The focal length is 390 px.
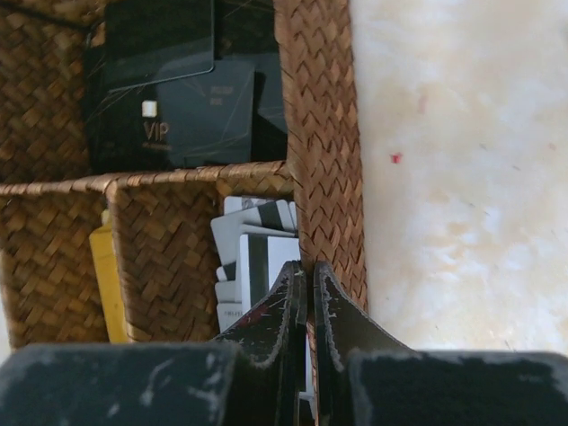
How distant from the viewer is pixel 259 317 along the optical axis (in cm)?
9.0

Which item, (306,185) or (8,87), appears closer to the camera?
(306,185)

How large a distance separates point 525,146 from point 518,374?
17.1 centimetres

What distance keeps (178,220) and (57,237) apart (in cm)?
8.9

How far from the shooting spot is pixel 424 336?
0.659 feet

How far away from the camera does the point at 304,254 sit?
0.139 m

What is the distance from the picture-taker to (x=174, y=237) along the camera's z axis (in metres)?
0.207

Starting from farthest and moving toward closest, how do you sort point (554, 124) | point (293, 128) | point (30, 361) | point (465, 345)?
point (465, 345)
point (554, 124)
point (293, 128)
point (30, 361)

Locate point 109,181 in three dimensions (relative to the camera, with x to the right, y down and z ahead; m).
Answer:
(-0.077, -0.014, 0.180)

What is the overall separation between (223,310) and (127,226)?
7.2 cm

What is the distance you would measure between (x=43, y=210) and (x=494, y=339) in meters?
0.259

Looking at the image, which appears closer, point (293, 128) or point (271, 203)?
point (293, 128)

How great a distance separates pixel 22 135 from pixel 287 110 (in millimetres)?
184

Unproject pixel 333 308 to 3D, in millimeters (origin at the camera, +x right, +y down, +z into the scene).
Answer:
(12, 23, 94)

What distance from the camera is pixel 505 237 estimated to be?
0.579 ft

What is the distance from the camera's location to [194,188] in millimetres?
217

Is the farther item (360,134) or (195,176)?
(360,134)

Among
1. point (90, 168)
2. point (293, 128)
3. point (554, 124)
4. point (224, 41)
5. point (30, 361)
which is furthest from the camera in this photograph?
point (90, 168)

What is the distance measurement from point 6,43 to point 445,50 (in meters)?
0.240

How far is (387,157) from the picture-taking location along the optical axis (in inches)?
7.80

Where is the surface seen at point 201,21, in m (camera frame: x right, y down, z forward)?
(-0.045, -0.106, 0.220)

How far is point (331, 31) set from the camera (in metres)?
0.176

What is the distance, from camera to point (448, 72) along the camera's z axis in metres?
0.179
